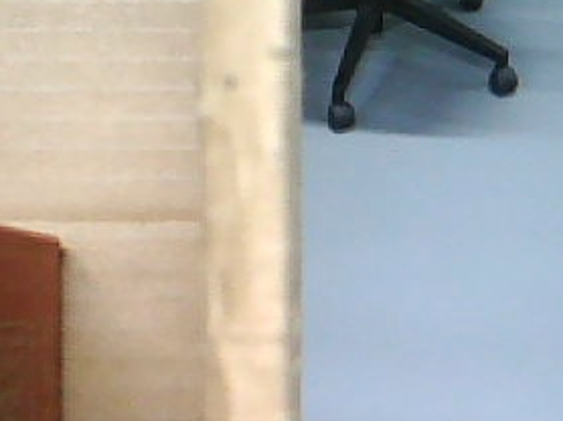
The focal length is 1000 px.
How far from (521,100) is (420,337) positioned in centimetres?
57.9

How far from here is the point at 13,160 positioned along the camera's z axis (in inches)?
10.67

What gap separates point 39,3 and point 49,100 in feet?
0.086

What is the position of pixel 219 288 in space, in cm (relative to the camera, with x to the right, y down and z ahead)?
(-0.7, 0.8, 10.5)

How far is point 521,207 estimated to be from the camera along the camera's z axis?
163.6cm

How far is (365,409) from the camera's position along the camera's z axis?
54.46 inches

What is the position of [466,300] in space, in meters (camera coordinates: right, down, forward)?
(0.277, 0.136, 1.505)

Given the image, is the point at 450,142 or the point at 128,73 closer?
the point at 128,73

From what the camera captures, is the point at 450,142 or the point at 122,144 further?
the point at 450,142

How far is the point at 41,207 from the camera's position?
26.7cm

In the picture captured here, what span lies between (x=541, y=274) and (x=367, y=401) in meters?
0.354

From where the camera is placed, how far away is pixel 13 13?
0.274 meters

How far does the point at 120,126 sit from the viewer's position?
270 mm

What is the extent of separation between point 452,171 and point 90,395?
58.70 inches

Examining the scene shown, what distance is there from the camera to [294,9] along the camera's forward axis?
0.112m

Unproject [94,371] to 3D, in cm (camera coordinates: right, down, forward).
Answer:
(-5.0, 4.3, 26.2)

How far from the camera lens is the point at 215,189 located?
0.106 metres

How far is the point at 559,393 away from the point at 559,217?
0.340m

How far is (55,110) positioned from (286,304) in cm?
18.3

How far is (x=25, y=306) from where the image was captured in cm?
23.2
